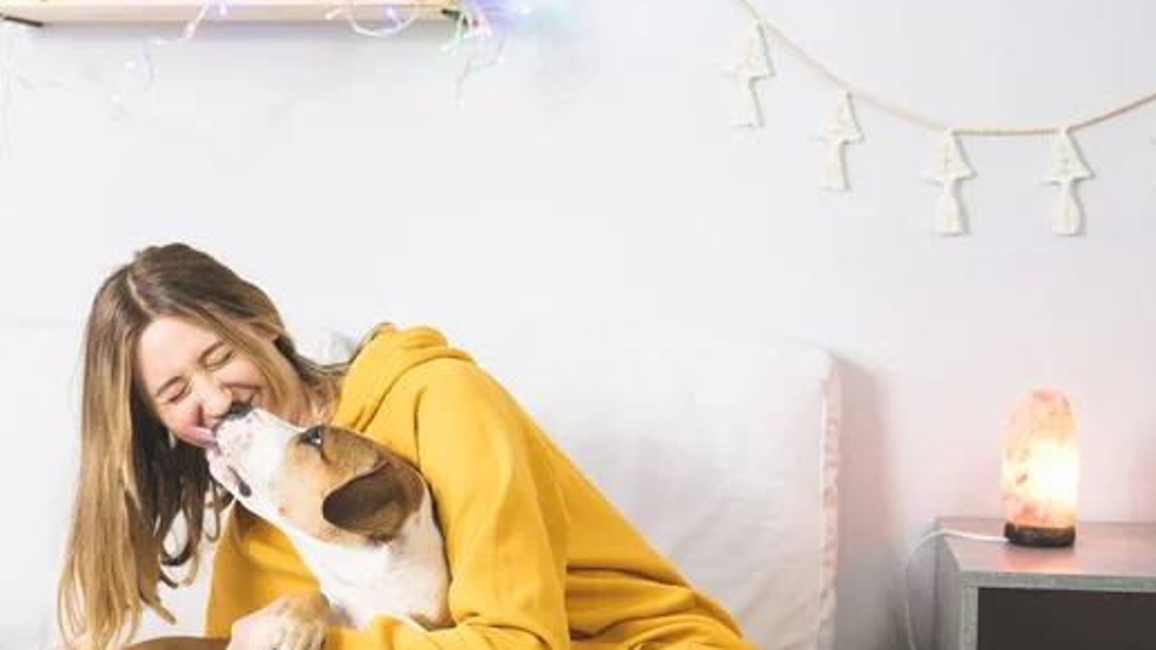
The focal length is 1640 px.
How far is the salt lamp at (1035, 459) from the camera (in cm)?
231.6
